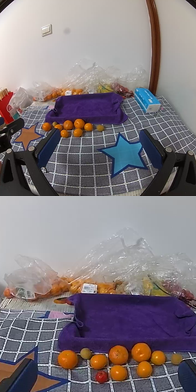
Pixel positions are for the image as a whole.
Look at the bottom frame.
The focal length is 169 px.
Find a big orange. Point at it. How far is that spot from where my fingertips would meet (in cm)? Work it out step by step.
Where the fingertips would meet: pixel (107, 355), depth ≈ 13.1 cm
Big orange: pixel (67, 358), depth ≈ 32.5 cm
Ahead = object depth - fingertip depth = 32.5 - 13.1 = 19.4 cm
Right of the fingertips ≈ -8.1 cm
Down from the fingertips ≈ 6.0 cm
Total distance = √(ahead² + right² + down²) = √(19.4² + (-8.1)² + 6.0²) = 21.9 cm
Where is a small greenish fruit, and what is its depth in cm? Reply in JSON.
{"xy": [86, 353], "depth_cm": 35.2}
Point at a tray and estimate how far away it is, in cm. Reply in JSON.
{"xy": [130, 318], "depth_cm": 49.1}
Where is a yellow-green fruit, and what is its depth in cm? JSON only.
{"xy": [177, 358], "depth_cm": 35.6}
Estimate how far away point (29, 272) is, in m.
0.413
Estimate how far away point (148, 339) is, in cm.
37.6
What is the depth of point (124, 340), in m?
0.369
